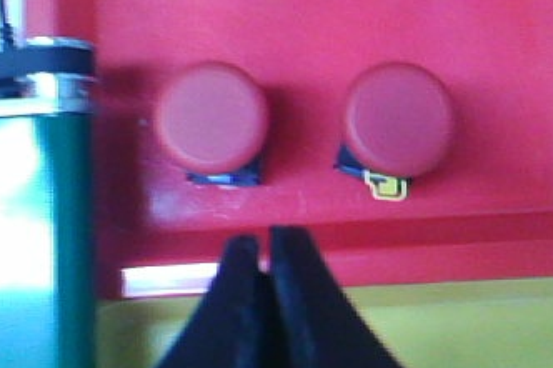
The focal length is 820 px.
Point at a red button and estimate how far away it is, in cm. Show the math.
Location: (397, 110)
Endpoints: (343, 120), (455, 120)
Size in the image = 455 − 343 = 112 px
True size ≈ 3.6 cm
Depth = focal length × true size ÷ size in the image = 820 × 3.6 ÷ 112 = 26.4 cm
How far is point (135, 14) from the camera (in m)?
0.36
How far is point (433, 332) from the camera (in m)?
0.33
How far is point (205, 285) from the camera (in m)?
0.31
